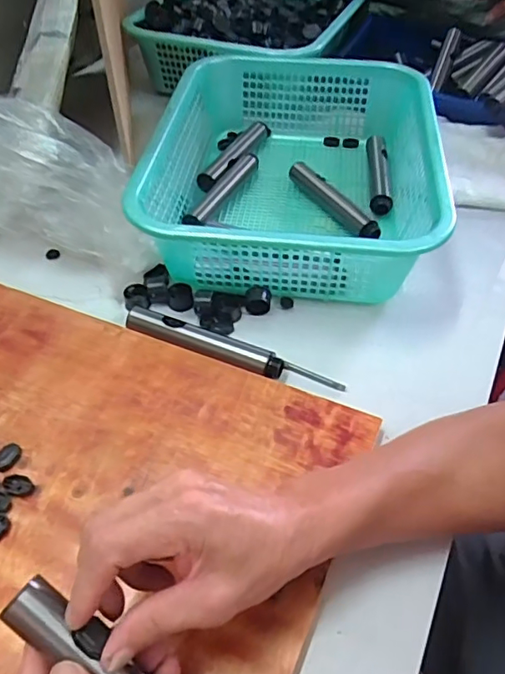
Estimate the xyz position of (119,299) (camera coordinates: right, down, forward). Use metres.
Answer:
(-0.132, -0.038, 0.543)

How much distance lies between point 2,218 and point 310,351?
0.34 metres

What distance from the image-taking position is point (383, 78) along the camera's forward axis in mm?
653

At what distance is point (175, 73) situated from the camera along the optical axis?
2.505 feet

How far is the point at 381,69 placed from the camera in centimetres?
65.0

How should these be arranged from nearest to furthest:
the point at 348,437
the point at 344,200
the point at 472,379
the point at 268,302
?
the point at 348,437, the point at 472,379, the point at 268,302, the point at 344,200

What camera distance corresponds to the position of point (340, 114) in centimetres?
70.0

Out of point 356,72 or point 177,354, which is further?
point 356,72

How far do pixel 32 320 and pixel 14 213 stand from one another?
4.77 inches

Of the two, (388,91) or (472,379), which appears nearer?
(472,379)

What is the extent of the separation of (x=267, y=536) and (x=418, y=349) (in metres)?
0.27

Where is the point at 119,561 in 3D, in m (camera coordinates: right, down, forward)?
(-0.063, 0.107, 0.260)

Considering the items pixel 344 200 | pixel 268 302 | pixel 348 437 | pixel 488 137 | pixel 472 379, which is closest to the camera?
pixel 348 437

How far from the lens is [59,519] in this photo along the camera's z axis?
15.12 inches

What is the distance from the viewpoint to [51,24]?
0.61m

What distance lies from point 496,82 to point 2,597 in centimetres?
75.8

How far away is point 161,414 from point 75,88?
2.088ft

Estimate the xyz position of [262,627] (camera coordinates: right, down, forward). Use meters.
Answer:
(0.006, 0.181, 0.338)

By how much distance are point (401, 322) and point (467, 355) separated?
0.07 meters

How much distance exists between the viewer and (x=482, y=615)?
1.608ft

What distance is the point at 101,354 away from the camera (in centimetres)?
48.8

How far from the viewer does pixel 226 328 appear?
52.0 centimetres

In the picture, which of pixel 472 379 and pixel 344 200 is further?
pixel 344 200
